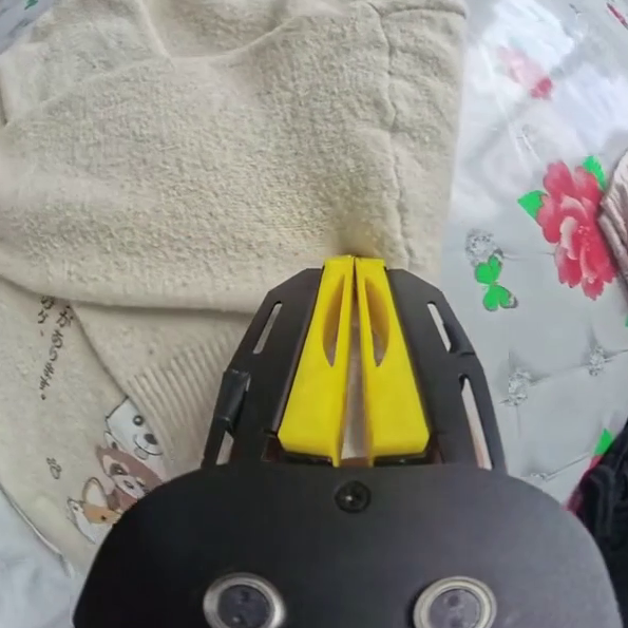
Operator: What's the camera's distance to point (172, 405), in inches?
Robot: about 7.3 inches
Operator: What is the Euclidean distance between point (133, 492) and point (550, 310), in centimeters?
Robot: about 40.6 centimeters
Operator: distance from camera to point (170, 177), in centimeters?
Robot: about 17.7 centimeters
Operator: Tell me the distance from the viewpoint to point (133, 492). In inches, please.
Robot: about 7.9 inches
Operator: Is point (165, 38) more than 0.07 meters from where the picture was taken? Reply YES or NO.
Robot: YES
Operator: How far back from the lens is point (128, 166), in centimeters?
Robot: about 17.5 centimeters
